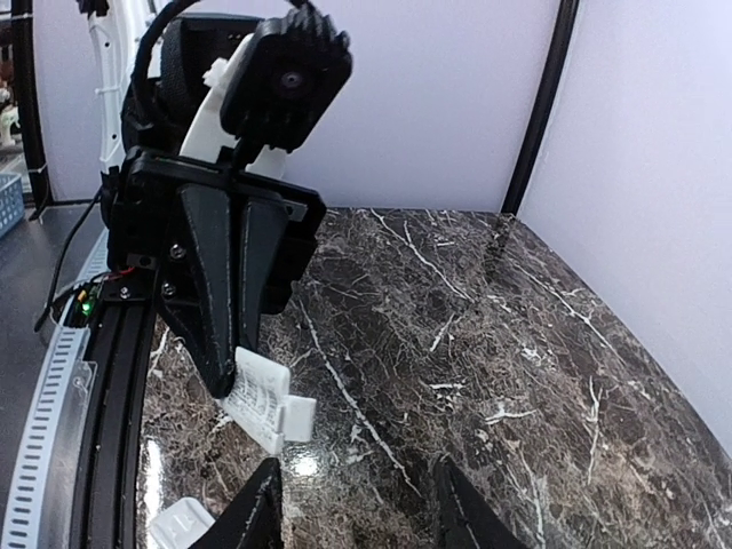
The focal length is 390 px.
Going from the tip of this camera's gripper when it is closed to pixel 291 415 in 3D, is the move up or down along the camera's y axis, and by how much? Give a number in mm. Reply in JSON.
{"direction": "up", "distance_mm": 19}

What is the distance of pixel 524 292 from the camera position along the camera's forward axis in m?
0.59

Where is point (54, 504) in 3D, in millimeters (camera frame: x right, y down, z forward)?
(-251, 191, 220)

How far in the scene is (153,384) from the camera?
350 mm

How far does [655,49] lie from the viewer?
0.46m

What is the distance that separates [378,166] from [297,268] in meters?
0.60

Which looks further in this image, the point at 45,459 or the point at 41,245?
the point at 41,245

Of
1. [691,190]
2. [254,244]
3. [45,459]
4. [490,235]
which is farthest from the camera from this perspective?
[490,235]

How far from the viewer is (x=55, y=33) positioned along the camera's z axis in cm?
43.6

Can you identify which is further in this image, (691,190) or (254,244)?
(691,190)

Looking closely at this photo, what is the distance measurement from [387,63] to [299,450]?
2.089 feet

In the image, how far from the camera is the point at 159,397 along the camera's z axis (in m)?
0.34

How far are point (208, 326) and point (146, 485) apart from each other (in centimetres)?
24.8

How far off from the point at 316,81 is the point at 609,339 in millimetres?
593

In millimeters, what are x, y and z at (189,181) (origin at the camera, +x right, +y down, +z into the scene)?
(-67, -38, 146)

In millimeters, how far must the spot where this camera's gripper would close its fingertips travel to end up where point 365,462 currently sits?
260

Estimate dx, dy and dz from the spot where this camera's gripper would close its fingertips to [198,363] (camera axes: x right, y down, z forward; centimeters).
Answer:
(-5.9, -1.9, 4.2)

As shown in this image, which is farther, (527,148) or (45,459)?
(527,148)

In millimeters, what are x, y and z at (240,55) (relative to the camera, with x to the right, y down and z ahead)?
(-44, -85, 131)

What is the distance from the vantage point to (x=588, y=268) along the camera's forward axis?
68.1cm

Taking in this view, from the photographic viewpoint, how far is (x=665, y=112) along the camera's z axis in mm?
477

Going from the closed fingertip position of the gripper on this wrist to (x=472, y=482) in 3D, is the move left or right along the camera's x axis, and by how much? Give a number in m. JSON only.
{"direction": "right", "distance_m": 0.109}

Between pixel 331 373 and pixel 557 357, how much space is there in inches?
12.08

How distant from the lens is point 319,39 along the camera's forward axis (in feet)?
0.36

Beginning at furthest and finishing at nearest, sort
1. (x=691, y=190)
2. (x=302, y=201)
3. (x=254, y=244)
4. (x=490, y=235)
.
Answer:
(x=490, y=235) > (x=691, y=190) > (x=302, y=201) > (x=254, y=244)

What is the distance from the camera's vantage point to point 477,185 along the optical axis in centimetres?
85.4

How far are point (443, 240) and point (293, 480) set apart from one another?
1.633 feet
